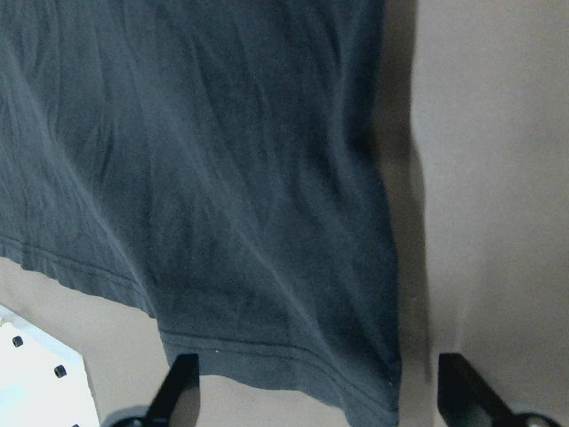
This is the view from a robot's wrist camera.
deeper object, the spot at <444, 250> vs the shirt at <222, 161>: the shirt at <222, 161>
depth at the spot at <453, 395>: 13.2 centimetres
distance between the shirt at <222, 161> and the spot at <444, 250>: 9.7 centimetres
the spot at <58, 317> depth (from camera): 35.7 centimetres
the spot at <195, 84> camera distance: 17.6 centimetres
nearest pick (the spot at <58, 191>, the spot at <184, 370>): the spot at <184, 370>
